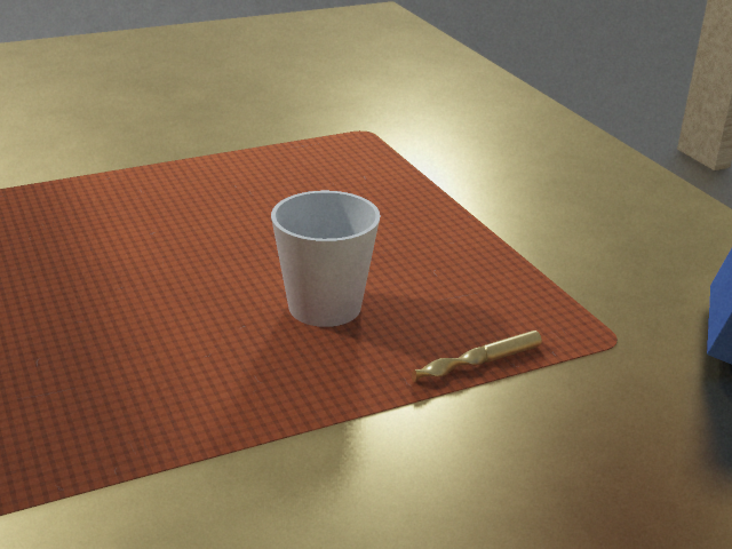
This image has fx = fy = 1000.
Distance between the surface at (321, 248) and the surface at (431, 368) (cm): 11 centimetres
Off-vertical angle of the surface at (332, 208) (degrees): 9°
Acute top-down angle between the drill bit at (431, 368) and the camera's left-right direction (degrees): 29°
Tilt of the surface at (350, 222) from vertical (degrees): 9°
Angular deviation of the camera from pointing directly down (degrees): 59°
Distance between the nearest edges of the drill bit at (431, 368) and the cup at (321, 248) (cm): 8 centimetres
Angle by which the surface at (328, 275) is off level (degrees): 81°
